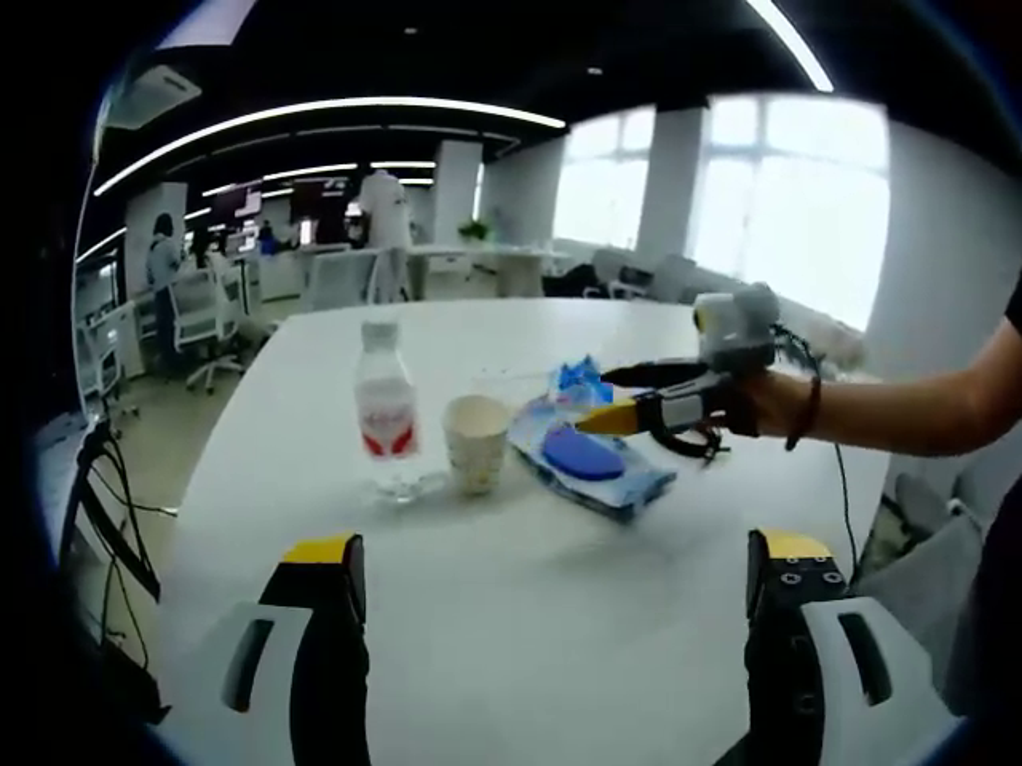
- I need the width of the paper cup at (478, 444).
A) 85 mm
B) 52 mm
- B)
- Looking at this picture, how long is the paper cup at (478, 444)?
A) 100 mm
B) 159 mm
C) 252 mm
D) 399 mm
- A)
- What's the length of the vector from the flat wipes pack at (588, 460) to the white table at (527, 639)?
A) 453 mm
B) 219 mm
C) 106 mm
- B)
